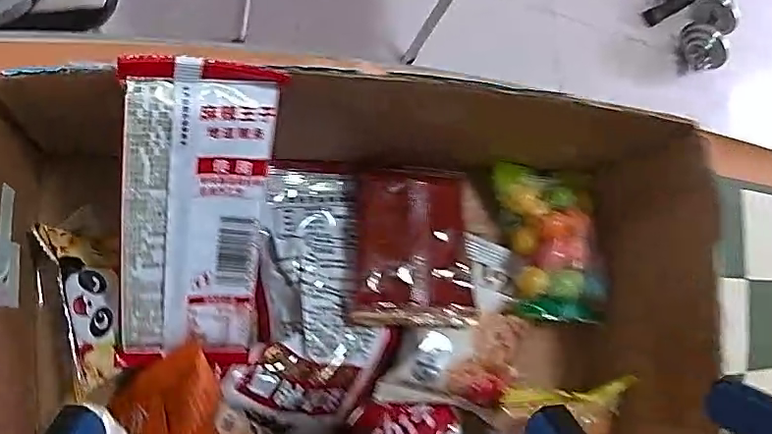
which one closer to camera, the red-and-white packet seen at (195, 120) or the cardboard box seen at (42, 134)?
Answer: red-and-white packet
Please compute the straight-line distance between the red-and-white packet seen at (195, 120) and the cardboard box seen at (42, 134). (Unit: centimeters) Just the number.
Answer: 9.1
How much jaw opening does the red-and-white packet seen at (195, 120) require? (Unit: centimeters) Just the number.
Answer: 5.3
